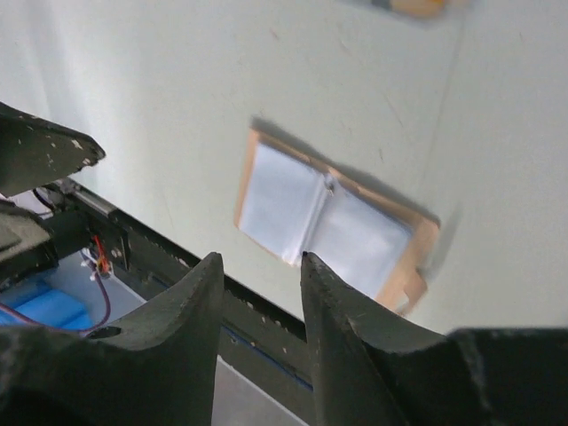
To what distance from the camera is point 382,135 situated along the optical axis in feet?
0.81

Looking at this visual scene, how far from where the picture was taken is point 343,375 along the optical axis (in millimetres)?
73

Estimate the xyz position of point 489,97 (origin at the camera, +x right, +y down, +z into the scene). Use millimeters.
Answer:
(108, -61, 207)

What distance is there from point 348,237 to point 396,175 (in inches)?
2.32

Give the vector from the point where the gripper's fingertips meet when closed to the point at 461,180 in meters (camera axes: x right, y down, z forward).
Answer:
(0.114, -0.037, 0.082)

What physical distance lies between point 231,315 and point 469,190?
29.2 cm

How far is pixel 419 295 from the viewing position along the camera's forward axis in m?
0.28

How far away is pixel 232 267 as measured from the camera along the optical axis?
1.304 ft

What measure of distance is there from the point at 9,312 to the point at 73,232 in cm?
28.8

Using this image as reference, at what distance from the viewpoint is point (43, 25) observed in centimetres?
42.4

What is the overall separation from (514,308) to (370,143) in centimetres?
13.7

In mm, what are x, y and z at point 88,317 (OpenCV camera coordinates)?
(-389, 207, 733)

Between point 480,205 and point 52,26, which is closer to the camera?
point 480,205

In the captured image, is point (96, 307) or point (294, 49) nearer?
point (294, 49)

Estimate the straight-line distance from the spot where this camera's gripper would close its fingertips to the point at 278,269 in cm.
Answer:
21.0

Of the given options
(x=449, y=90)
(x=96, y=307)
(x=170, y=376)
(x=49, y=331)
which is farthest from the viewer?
(x=96, y=307)

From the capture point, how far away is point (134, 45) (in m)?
0.35

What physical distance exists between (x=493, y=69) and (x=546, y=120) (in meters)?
0.04

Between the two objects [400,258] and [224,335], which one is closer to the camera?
[400,258]

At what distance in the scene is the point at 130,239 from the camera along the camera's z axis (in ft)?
1.64

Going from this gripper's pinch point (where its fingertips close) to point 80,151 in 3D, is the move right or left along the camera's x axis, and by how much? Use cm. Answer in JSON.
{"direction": "left", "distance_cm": 8.5}

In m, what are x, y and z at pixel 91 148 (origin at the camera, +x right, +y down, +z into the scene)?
(-0.088, -0.029, 0.169)

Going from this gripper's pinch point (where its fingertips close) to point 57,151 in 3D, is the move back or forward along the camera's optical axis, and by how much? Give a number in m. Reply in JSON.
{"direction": "forward", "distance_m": 0.023}

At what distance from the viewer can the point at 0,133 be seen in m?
0.17

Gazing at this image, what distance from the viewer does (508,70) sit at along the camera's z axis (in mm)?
198

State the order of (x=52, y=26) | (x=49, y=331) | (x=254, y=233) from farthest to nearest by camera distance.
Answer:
(x=52, y=26) → (x=254, y=233) → (x=49, y=331)

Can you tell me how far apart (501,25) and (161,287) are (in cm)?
44.8
